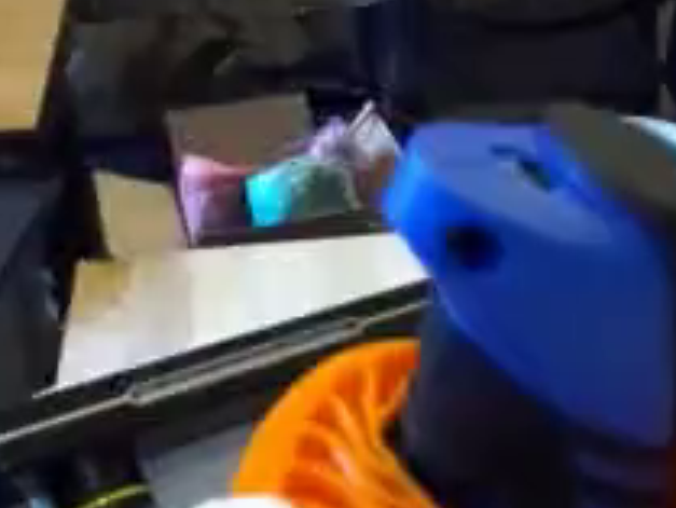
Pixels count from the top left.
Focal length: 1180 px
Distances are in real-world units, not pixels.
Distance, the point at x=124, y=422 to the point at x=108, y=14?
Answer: Roughly 288 cm
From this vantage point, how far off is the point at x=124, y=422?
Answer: Roughly 27 cm
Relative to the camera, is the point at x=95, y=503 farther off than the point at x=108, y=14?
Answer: No
